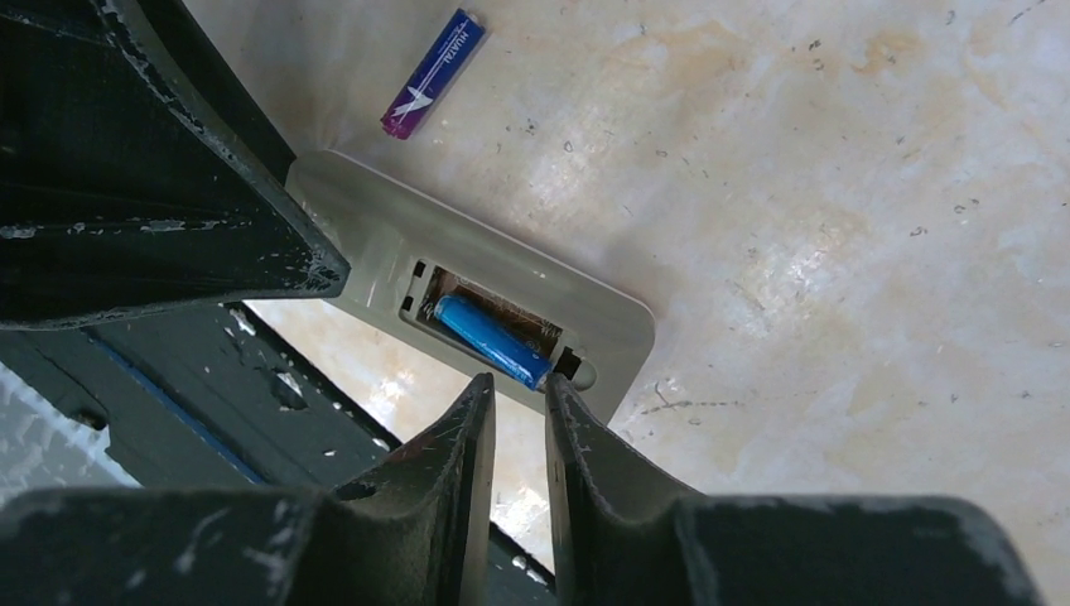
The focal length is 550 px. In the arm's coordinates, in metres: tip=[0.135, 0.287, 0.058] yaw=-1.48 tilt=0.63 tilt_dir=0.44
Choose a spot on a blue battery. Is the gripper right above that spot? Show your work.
Blue battery: pixel (458, 314)
Spot straight below the gripper: (545, 344)
Offset right in the image ≈ -0.027 m
Offset up in the image ≈ 0.010 m
Image right, in the arm's axes = (cos(yaw), sin(yaw)) = (cos(-1.48), sin(-1.48)) = (0.091, -0.996)
Image up, in the arm's axes = (-sin(yaw), cos(yaw)) = (0.996, 0.091)
Move = offset right * image right + offset up * image up = -0.027 * (0.091, -0.996) + 0.010 * (0.996, 0.091) = (0.008, 0.028) m
Goal = tip + move = (0.135, 0.287) + (0.008, 0.028) = (0.143, 0.315) m
Distance to move = sqrt(0.008^2 + 0.028^2) = 0.029 m
Lined up (within 0.02 m)? 0.029 >= 0.02, so no
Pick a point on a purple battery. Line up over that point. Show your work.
Purple battery: pixel (435, 72)
Spot straight below the gripper: (545, 344)
Offset right in the image ≈ -0.036 m
Offset up in the image ≈ 0.084 m
Image right, in the arm's axes = (cos(yaw), sin(yaw)) = (cos(-1.48), sin(-1.48)) = (0.091, -0.996)
Image up, in the arm's axes = (-sin(yaw), cos(yaw)) = (0.996, 0.091)
Move = offset right * image right + offset up * image up = -0.036 * (0.091, -0.996) + 0.084 * (0.996, 0.091) = (0.080, 0.043) m
Goal = tip + move = (0.135, 0.287) + (0.080, 0.043) = (0.215, 0.330) m
Distance to move = sqrt(0.080^2 + 0.043^2) = 0.091 m
Lined up already (within 0.02 m)? 0.091 >= 0.02, so no
